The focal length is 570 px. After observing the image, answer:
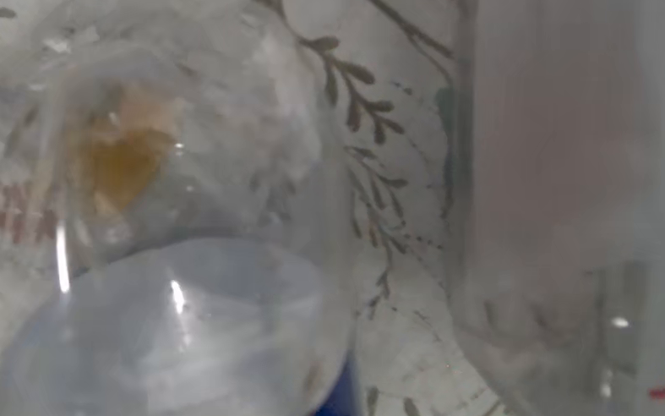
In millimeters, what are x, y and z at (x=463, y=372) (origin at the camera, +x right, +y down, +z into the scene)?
(29, 37, 165)

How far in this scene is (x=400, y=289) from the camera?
0.488ft

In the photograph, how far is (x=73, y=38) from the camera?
9.8cm

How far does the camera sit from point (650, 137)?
0.320 ft

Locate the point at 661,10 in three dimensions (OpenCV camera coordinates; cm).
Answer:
(4.1, -2.5, 9.1)

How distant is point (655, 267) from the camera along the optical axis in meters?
0.11

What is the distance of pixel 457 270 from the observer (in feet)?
0.50

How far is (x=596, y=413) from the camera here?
120 millimetres

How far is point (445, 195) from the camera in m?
0.14

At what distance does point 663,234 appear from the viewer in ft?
0.34

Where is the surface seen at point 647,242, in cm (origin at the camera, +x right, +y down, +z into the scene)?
(4.3, 0.4, 10.4)

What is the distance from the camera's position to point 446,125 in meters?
0.14
